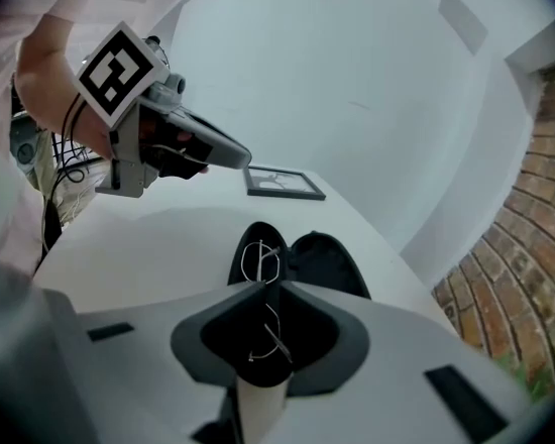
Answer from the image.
distance from camera to the surface at (289, 195): 356 millimeters.
the surface at (360, 98) vs the surface at (305, 81) nearer: The surface at (360, 98).
the surface at (242, 117) vs the surface at (321, 111) nearer: The surface at (321, 111).
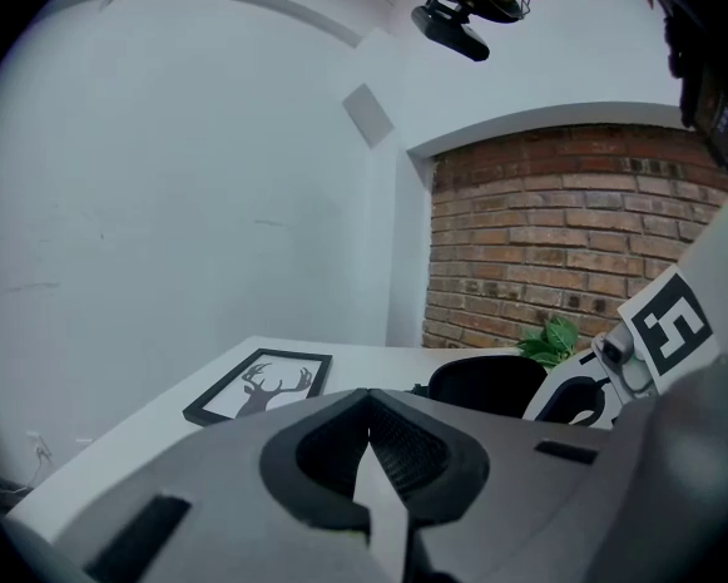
distance from camera to the case at (485, 383): 212 millimeters.
the surface at (233, 354) vs the surface at (445, 235) nearer: The surface at (233, 354).
the surface at (271, 364) vs the surface at (404, 230) nearer: The surface at (271, 364).
